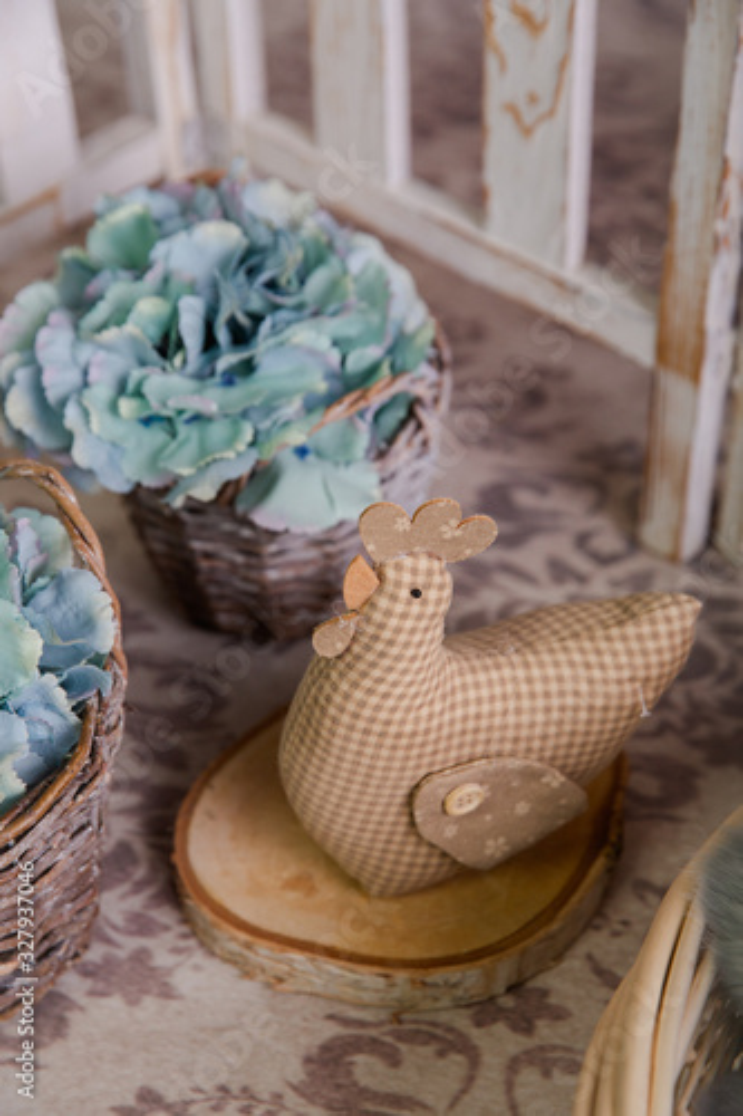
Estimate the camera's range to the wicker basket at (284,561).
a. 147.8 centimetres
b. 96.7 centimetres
b.
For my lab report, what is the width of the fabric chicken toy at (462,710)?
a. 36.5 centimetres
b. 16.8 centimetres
b.
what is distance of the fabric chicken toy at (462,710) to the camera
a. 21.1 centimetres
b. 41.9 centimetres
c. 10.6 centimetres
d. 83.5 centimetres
d.
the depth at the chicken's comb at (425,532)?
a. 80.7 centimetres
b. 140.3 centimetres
a.
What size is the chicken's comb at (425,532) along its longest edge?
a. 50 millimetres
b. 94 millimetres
a.
